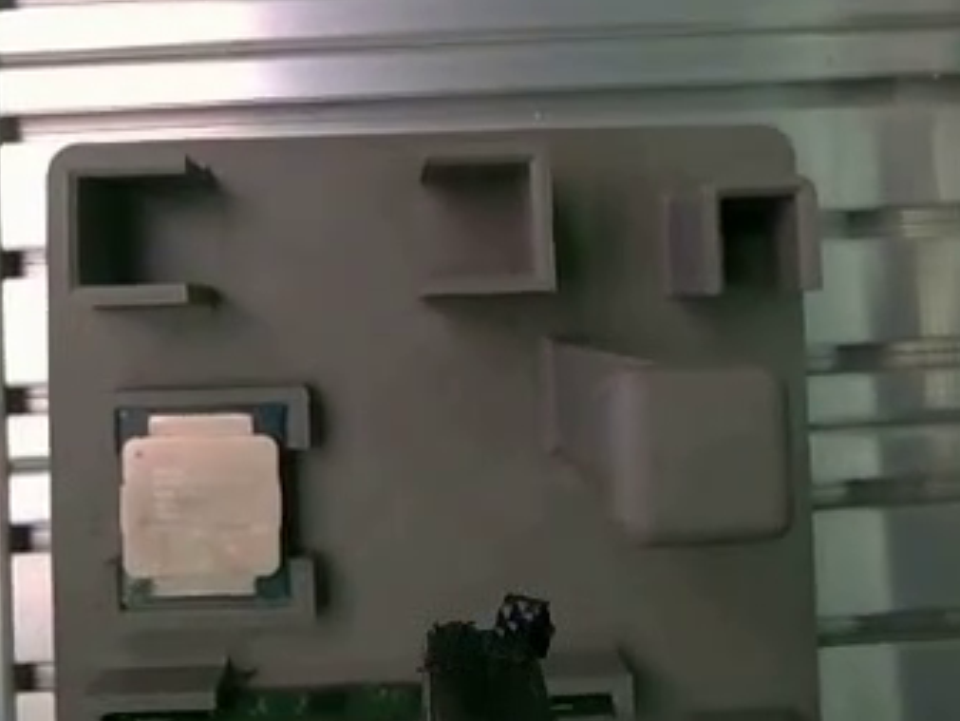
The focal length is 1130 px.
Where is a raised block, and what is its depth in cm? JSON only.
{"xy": [682, 440], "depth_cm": 18.6}
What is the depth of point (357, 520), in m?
0.32
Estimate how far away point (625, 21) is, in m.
0.34
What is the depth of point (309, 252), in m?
0.33
